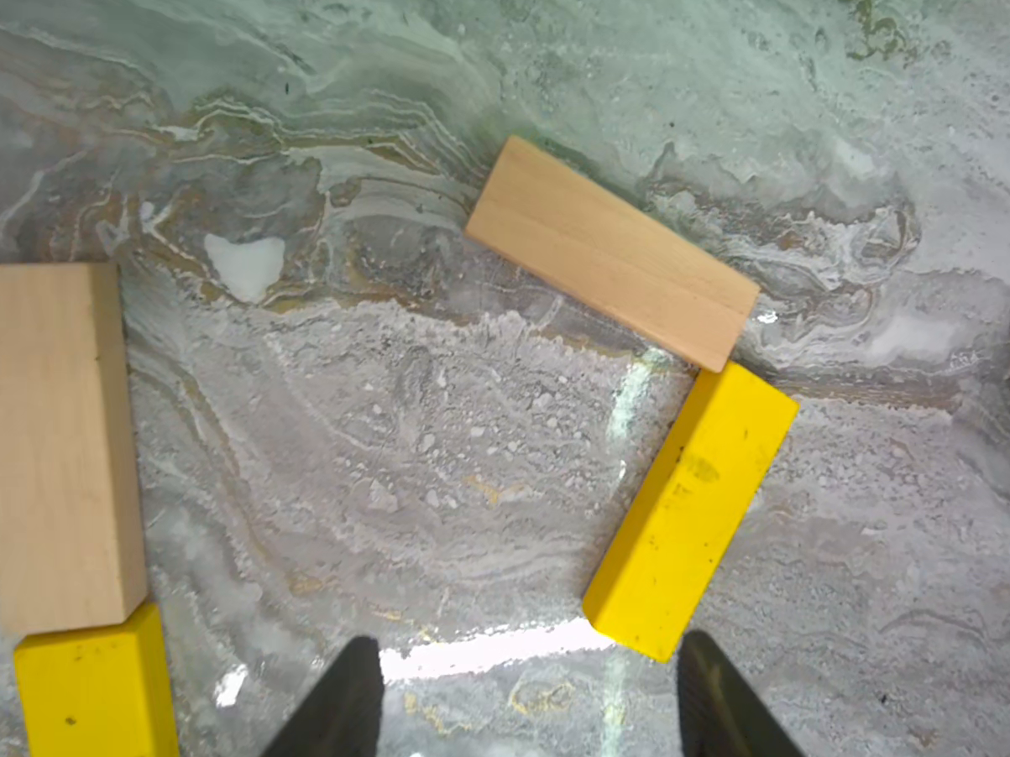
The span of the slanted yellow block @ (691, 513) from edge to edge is 3.3 centimetres.
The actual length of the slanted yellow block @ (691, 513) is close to 9.0 centimetres.
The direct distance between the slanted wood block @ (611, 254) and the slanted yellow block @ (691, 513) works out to 8.1 centimetres.
